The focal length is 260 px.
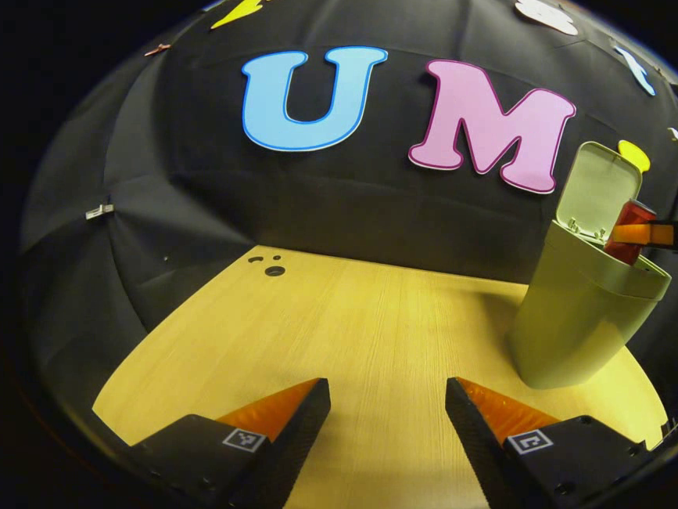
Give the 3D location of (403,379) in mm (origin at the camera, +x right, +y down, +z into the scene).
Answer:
(95, 225, 342)

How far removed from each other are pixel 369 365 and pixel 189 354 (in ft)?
1.072

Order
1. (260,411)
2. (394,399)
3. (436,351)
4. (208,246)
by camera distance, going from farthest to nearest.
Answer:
(208,246) → (436,351) → (394,399) → (260,411)

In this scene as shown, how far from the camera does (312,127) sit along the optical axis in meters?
0.489

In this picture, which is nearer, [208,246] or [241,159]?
[241,159]

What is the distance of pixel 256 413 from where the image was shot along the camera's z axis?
0.325 feet

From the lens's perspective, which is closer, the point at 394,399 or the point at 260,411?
the point at 260,411

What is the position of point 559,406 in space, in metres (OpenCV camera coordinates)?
(0.369, 0.303, 0.225)

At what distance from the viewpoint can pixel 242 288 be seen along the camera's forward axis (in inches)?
22.26

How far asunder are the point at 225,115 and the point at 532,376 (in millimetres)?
917

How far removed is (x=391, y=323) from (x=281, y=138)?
519 mm

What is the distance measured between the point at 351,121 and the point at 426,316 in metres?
0.502

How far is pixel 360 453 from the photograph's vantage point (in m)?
0.223

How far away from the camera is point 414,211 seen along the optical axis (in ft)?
1.823

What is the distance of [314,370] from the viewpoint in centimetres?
35.9

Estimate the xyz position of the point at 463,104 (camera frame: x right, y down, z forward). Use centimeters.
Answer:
(23.2, -36.5, 38.7)

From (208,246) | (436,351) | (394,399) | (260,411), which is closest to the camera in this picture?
(260,411)

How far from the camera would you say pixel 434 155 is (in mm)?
468

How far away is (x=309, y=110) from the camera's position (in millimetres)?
468

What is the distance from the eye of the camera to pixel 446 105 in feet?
1.317

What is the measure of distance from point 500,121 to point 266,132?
51.4cm

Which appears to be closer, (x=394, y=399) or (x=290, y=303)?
(x=394, y=399)

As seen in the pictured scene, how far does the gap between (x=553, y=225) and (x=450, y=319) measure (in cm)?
30.8
